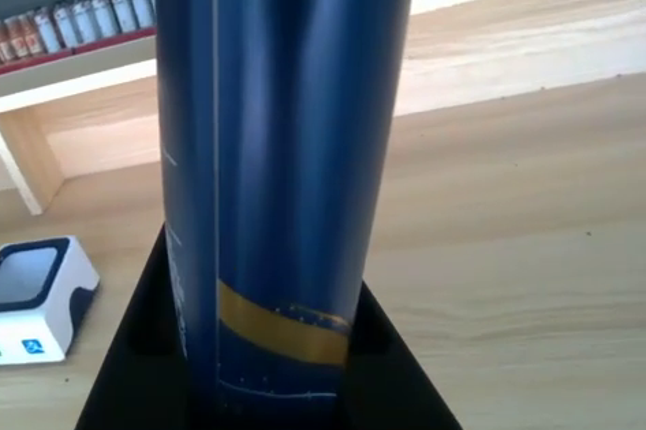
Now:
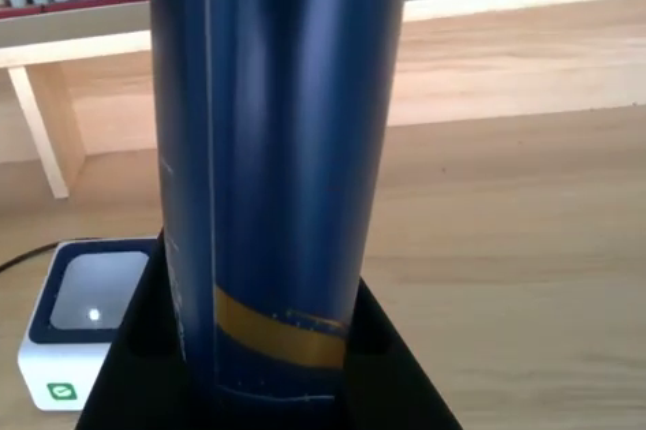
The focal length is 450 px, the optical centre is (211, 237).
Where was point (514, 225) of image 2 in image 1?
[382, 210]
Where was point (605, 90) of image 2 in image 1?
[504, 82]
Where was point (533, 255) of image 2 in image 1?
[388, 234]
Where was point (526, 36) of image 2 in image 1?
[408, 43]
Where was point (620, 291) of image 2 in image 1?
[449, 259]
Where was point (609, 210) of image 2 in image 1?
[473, 191]
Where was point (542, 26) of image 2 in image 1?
[421, 33]
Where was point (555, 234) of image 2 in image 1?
[415, 215]
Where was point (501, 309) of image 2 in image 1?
hidden
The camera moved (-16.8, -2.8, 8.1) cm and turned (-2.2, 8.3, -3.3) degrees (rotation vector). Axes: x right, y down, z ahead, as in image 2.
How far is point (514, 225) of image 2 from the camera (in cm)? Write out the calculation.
Match in image 1: (382, 210)
Lens distortion: small
With the camera's turn undone = (382, 210) rotated by (2.2, -8.3, 3.3) degrees = (313, 202)
Parallax in x = 313 - 514 = -201 px
Pixels from centre = 313 - 211 = 102 px
Depth = (focal length * move right - pixels from centre * move ahead) / parallax = (450 * (-16.8) - 102 * 8.1) / (-201) = (-7560 - 826.2) / (-201) = -8386.2 / (-201) = 41.7 cm
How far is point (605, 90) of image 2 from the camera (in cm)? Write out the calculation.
Match in image 1: (504, 82)
Lens distortion: small
With the camera's turn undone = (504, 82) rotated by (2.2, -8.3, 3.3) degrees = (430, 90)
Parallax in x = 430 - 605 = -175 px
Pixels from centre = 430 - 211 = 219 px
Depth = (focal length * move right - pixels from centre * move ahead) / parallax = (450 * (-16.8) - 219 * 8.1) / (-175) = (-7560 - 1773.9) / (-175) = -9333.9 / (-175) = 53.3 cm
